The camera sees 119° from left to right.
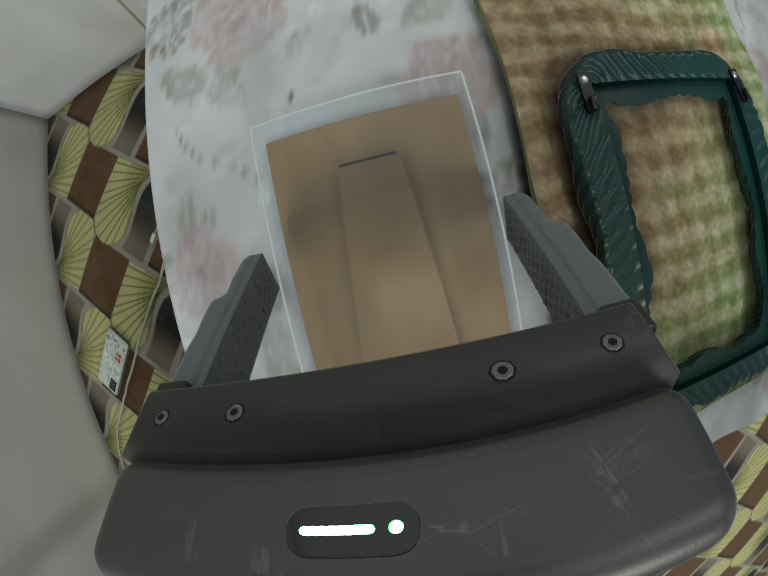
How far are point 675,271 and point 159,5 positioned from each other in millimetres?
375

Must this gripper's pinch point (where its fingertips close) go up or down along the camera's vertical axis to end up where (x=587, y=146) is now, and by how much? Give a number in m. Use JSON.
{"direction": "up", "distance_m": 0.043}

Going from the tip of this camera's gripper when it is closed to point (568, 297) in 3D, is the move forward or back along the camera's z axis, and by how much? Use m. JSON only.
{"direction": "back", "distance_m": 0.063}

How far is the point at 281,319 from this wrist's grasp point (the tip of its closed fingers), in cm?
7.7

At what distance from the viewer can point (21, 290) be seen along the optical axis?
574mm

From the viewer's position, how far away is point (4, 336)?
50.6 centimetres

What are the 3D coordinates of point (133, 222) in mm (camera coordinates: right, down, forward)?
(-528, -138, 649)

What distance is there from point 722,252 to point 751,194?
1.55 inches

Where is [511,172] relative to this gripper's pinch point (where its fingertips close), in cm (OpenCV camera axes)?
(6.3, -3.9, 1.9)

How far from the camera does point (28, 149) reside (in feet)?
1.957

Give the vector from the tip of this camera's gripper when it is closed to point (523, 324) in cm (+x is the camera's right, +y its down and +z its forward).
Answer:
(7.1, 3.7, 2.7)

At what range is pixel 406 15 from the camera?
0.166 m

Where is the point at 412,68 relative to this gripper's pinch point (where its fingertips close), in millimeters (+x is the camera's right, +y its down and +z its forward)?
(15, -96, 17)

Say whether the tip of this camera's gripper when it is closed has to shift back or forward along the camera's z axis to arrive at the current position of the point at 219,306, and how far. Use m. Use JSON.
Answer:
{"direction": "back", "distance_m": 0.028}

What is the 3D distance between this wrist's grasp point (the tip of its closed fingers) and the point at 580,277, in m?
0.083

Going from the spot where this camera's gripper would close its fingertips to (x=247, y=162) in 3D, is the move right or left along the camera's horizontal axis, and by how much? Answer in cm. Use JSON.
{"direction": "left", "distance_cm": 7.4}

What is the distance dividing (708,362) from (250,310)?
0.749 ft

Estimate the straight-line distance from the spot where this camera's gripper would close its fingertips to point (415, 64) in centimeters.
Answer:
10.1

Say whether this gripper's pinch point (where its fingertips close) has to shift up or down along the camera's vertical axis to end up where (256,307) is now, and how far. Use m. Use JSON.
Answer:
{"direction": "down", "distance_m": 0.026}

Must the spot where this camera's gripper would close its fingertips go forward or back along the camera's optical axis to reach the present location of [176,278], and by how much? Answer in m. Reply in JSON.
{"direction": "forward", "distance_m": 0.045}
